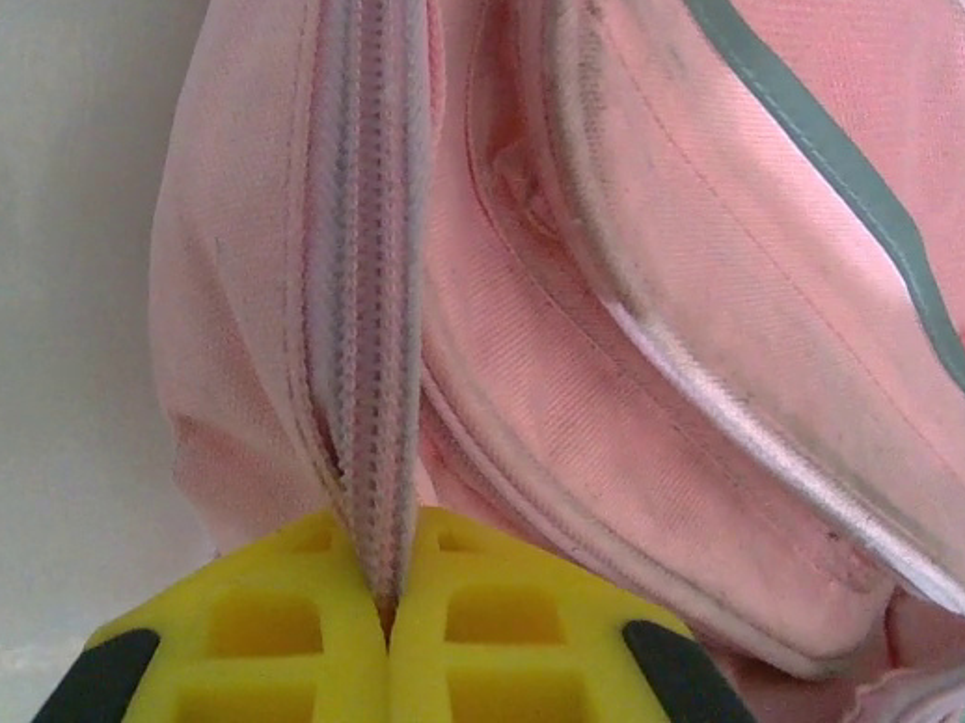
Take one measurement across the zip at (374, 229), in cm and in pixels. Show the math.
True size ≈ 1.2 cm
Edge pixels: (307, 227), (422, 231)
Size in the image = sqrt((422 - 307)^2 + (231 - 227)^2) = 115 px
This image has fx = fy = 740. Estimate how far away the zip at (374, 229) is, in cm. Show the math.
Distance = focal length * true size / size in the image = 740 * 1.2 / 115 = 7.7 cm
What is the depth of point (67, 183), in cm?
16.1
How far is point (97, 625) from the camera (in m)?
0.171
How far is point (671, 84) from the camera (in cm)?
11.7
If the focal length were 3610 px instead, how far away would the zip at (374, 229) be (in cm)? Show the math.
Distance = focal length * true size / size in the image = 3610 * 1.2 / 115 = 37.7 cm
